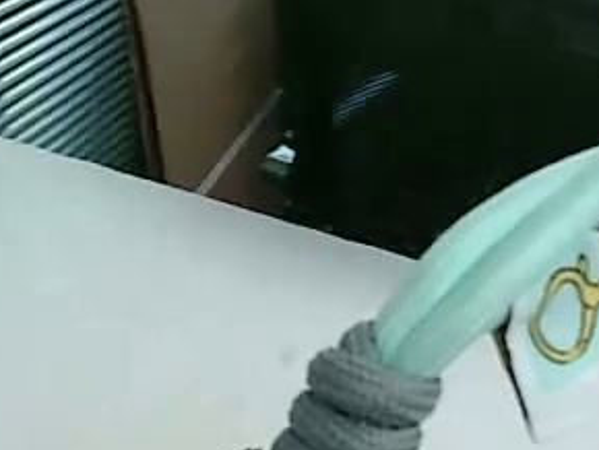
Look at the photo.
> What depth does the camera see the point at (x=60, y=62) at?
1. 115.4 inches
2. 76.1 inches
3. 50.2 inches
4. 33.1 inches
3
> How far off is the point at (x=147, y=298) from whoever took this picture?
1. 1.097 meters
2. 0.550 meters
2
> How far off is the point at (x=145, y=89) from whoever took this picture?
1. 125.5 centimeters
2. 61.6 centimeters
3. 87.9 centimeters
1
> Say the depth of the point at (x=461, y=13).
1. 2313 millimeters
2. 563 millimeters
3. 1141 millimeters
2
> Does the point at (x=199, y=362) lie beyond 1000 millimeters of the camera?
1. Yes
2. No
2
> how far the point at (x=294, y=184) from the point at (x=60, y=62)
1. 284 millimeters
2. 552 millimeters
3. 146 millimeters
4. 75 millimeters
2
